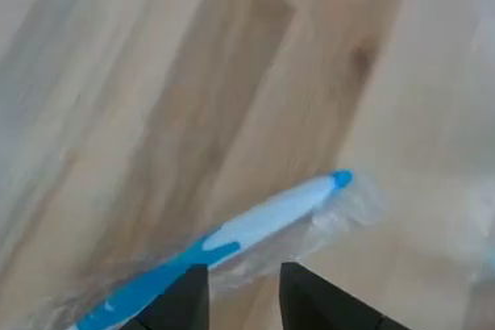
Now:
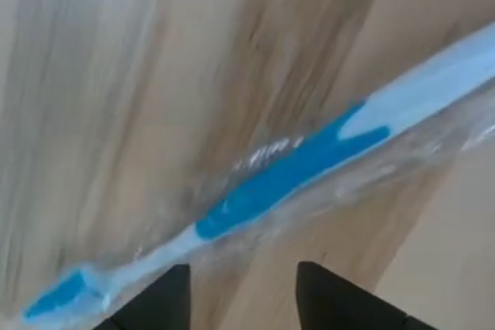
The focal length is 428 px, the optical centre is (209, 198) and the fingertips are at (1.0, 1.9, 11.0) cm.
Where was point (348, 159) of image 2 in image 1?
[210, 265]
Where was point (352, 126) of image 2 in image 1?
[212, 241]
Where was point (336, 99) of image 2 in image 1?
[200, 226]
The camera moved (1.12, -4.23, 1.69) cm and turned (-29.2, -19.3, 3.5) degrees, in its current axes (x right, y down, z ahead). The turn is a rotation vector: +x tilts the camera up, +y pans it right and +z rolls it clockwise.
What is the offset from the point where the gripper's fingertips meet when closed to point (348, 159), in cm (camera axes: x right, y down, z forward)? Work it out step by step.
In image 1: (210, 265)
Lens distortion: small
With the camera's turn undone = (210, 265) rotated by (29.2, 19.3, -3.5) degrees = (365, 29)
Parallax in y = 29 - 159 = -130 px
Pixels from centre = 29 - 198 = -169 px
Depth = (focal length * move down - pixels from centre * move ahead) / parallax = (428 * (-4.23) - (-169) * 1.69) / (-130) = (-1810.44 - (-285.61)) / (-130) = -1524.83 / (-130) = 11.7 cm
Right of the camera = (x - centre x) * depth / focal length = (348 - 209) * 11.7 / 428 = 3.8 cm
Down from the camera = (y - centre y) * depth / focal length = (159 - 198) * 11.7 / 428 = -1.1 cm
Offset = (right, down, depth) - fingertips = (3.8, -1.1, 11.7) - (1.0, 1.9, 11.0) = (2.8, -3.0, 0.7) cm
If I closed now, would that point be between the fingertips? no
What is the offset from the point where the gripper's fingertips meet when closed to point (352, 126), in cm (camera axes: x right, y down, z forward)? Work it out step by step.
In image 1: (212, 241)
Lens distortion: small
With the camera's turn undone = (212, 241) rotated by (29.2, 19.3, -3.5) degrees = (368, 0)
Parallax in y = 0 - 126 = -126 px
Pixels from centre = 0 - 198 = -198 px
Depth = (focal length * move down - pixels from centre * move ahead) / parallax = (428 * (-4.23) - (-198) * 1.69) / (-126) = (-1810.44 - (-334.62)) / (-126) = -1475.82 / (-126) = 11.7 cm
Right of the camera = (x - centre x) * depth / focal length = (352 - 209) * 11.7 / 428 = 3.9 cm
Down from the camera = (y - centre y) * depth / focal length = (126 - 198) * 11.7 / 428 = -2.0 cm
Offset = (right, down, depth) - fingertips = (3.9, -2.0, 11.7) - (1.0, 1.9, 11.0) = (2.9, -3.9, 0.7) cm
If I closed now, would that point be between the fingertips? no
